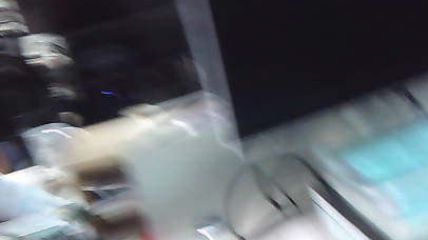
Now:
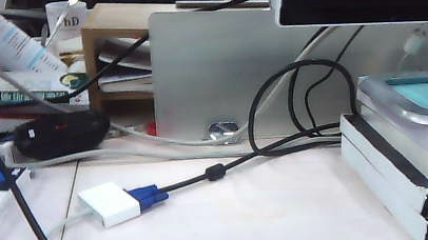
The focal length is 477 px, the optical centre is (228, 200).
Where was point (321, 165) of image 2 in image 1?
[302, 236]
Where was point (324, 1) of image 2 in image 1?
[261, 118]
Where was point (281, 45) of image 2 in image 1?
hidden
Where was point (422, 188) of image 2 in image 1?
out of view
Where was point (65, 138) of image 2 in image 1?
out of view
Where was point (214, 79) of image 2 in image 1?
[189, 183]
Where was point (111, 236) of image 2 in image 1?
out of view
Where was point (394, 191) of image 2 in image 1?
out of view
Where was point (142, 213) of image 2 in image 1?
out of view
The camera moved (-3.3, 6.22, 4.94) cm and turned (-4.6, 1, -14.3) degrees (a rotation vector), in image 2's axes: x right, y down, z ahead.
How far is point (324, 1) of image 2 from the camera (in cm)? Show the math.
Match in image 1: (261, 118)
Lens distortion: small
Corrected for the turn = (261, 118) rotated by (4.6, -1, 14.3) degrees = (278, 88)
Parallax in y = 88 - 1 = 87 px
Pixels from centre = 88 - 200 = -112 px
Depth = (focal length * move down - pixels from centre * move ahead) / parallax = (477 * 6.22 - (-112) * 4.94) / 87 = (2966.94 - (-553.28)) / 87 = 3520.22 / 87 = 40.5 cm
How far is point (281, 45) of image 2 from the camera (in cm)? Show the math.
Match in image 1: hidden, so can't triangulate
Depth by eye ~ 57.1 cm
